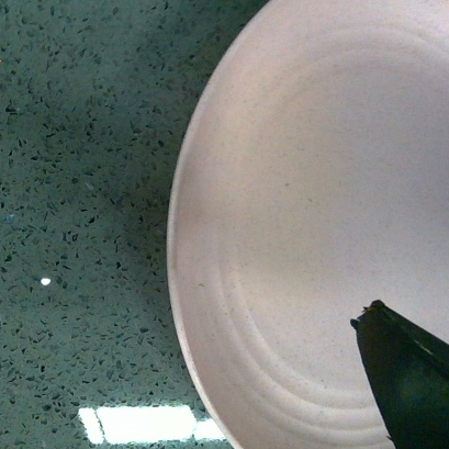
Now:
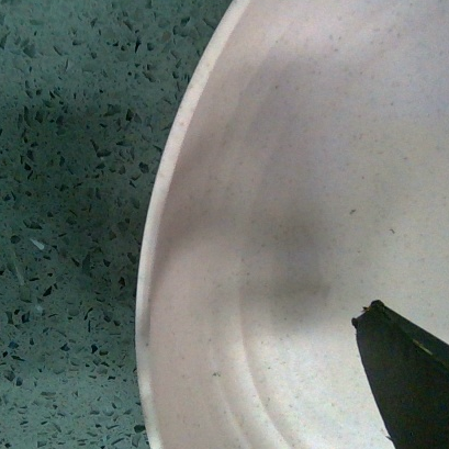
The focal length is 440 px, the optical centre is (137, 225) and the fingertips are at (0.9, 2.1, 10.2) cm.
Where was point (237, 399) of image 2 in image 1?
[214, 305]
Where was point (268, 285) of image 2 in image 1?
[235, 228]
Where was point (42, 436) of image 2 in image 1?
[75, 330]
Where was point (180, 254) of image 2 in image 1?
[187, 194]
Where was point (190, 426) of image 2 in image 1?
[189, 320]
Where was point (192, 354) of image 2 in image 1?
[187, 269]
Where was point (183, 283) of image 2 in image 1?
[188, 222]
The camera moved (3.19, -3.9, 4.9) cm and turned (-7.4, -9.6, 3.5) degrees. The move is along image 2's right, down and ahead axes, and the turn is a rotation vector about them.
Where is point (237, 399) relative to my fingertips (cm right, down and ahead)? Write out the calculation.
Same point in image 1: (214, 305)
Lens distortion: small
Corrected for the turn = (214, 305) rotated by (7.4, 9.6, -3.5) degrees = (295, 242)
Disparity in y = 242 - 399 = -157 px
Pixels from centre = 242 - 225 = 17 px
Depth = (focal length × move down - pixels from centre × move ahead) / disparity = (440 × (-3.9) - 17 × 4.9) / (-157) = (-1716 - 83.3) / (-157) = -1799.3 / (-157) = 11.5 cm
Right of the camera = (x - centre x) × depth / focal length = (237 - 137) × 11.5 / 440 = 2.6 cm
Down from the camera = (y - centre y) × depth / focal length = (399 - 225) × 11.5 / 440 = 4.5 cm
Offset = (right, down, depth) - fingertips = (2.6, 4.5, 11.5) - (0.9, 2.1, 10.2) = (1.7, 2.4, 1.3) cm
If I closed now, would that point be between the fingertips? no
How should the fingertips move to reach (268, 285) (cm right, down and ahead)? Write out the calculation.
Same point in image 1: (235, 228)
Lens distortion: small
Corrected for the turn = (235, 228) rotated by (7.4, 9.6, -3.5) degrees = (316, 161)
Disparity in y = 161 - 285 = -124 px
Pixels from centre = 161 - 225 = -64 px
Depth = (focal length × move down - pixels from centre × move ahead) / disparity = (440 × (-3.9) - (-64) × 4.9) / (-124) = (-1716 - (-313.6)) / (-124) = -1402.4 / (-124) = 11.3 cm
Right of the camera = (x - centre x) × depth / focal length = (268 - 137) × 11.3 / 440 = 3.4 cm
Down from the camera = (y - centre y) × depth / focal length = (285 - 225) × 11.3 / 440 = 1.5 cm
Offset = (right, down, depth) - fingertips = (3.4, 1.5, 11.3) - (0.9, 2.1, 10.2) = (2.5, -0.6, 1.1) cm
If I closed now, would that point be between the fingertips? maybe
